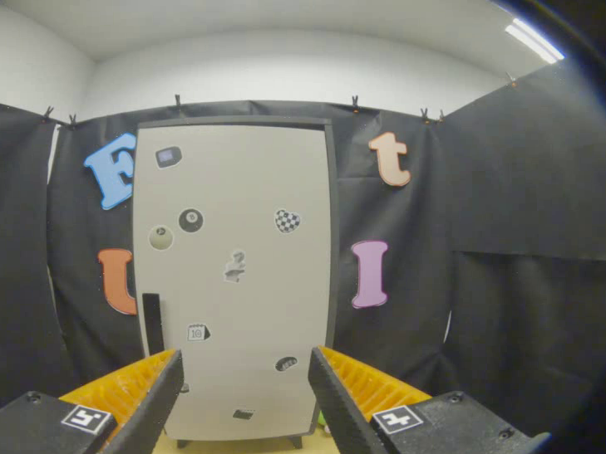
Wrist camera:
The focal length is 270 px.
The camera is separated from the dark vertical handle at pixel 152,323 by 398mm.
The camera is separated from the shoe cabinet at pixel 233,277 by 462mm.
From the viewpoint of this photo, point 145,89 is 1182mm away.
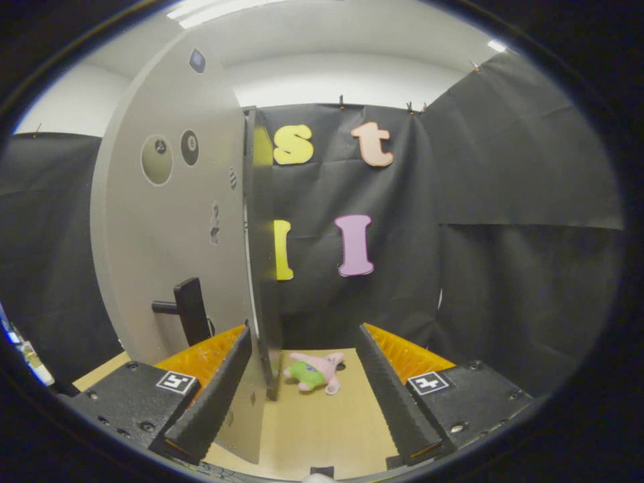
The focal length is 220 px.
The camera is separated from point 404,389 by 71mm.
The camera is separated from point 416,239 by 942mm.
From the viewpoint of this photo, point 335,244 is 941mm away.
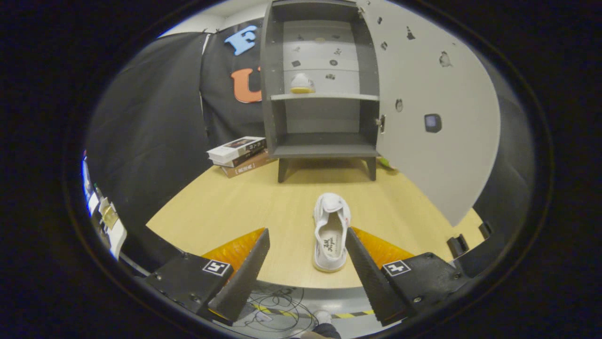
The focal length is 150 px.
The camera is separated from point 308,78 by 371mm.
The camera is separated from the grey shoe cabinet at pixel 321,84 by 568mm.
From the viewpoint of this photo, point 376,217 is 341mm away.
